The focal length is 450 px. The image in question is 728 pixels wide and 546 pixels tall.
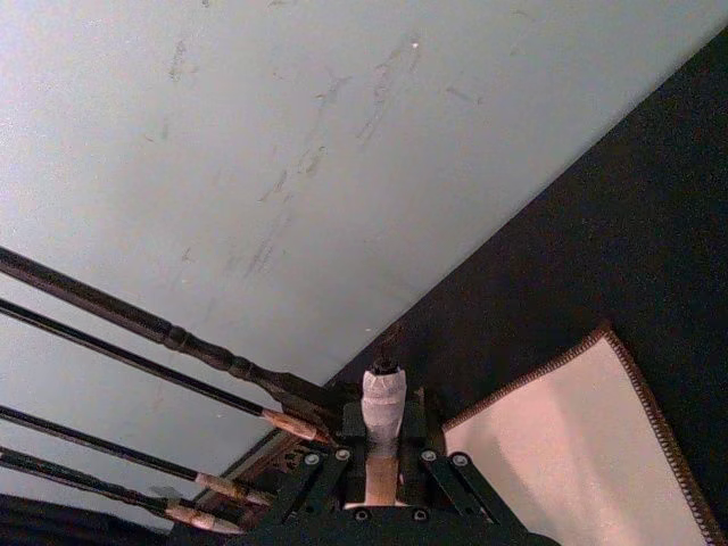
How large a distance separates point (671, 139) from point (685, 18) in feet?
0.274

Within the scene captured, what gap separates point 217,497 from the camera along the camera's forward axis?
391 millimetres

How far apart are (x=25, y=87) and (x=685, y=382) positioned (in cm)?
46.9

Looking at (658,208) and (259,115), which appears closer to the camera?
(658,208)

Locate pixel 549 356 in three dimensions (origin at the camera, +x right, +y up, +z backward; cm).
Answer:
(12.0, -5.3, -28.4)

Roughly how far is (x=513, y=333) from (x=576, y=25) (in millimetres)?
212

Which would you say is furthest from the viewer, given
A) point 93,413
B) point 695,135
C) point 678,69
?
point 93,413

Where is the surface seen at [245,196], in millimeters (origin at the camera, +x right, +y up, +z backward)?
(-103, 68, -395)

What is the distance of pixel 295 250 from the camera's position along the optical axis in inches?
17.09

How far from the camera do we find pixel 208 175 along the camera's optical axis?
1.253 feet

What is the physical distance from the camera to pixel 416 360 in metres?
0.412

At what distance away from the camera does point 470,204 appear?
15.33 inches

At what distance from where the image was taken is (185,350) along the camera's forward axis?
0.826 ft

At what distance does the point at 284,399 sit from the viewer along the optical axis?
27.4 cm

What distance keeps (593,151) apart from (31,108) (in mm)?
434

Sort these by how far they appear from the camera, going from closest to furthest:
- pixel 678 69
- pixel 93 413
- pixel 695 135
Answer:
pixel 695 135 < pixel 678 69 < pixel 93 413

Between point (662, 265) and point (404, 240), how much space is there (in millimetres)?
216

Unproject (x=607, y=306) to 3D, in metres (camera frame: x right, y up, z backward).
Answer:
(0.147, -0.020, -0.265)

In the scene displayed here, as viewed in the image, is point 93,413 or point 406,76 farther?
point 93,413

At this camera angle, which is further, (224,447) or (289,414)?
(224,447)

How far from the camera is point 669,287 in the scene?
23.9cm

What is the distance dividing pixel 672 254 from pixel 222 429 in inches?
24.68

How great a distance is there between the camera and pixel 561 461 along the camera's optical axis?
24.3 centimetres
